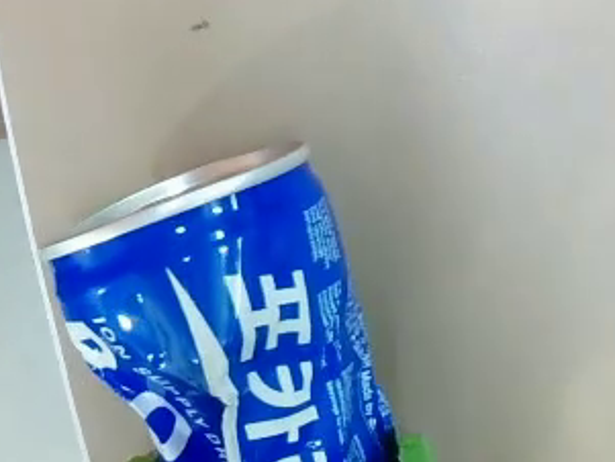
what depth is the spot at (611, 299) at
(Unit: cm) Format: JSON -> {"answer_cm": 15.6}
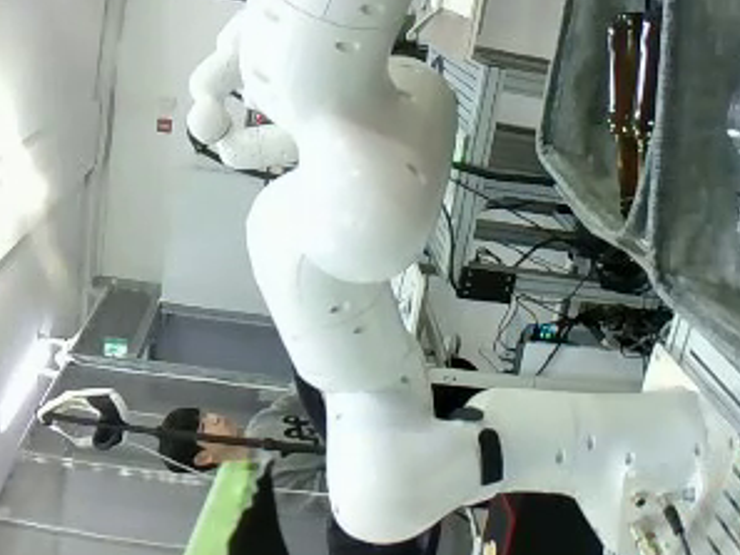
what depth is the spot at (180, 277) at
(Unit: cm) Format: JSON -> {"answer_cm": 605.5}
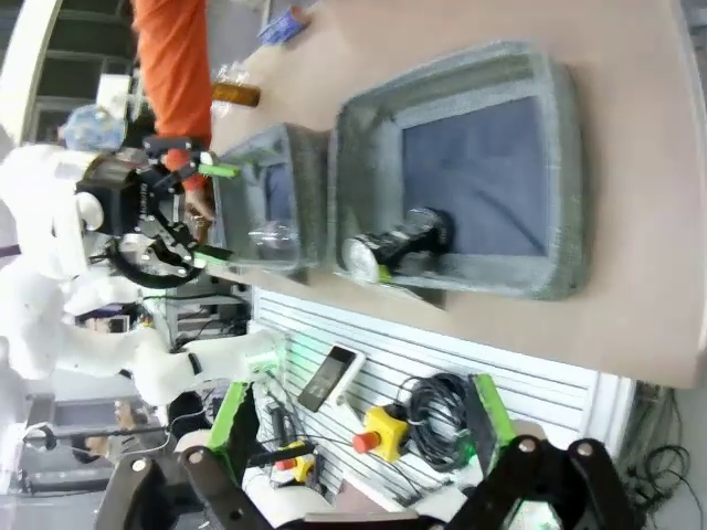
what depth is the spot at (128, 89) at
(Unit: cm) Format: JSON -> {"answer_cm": 416.5}
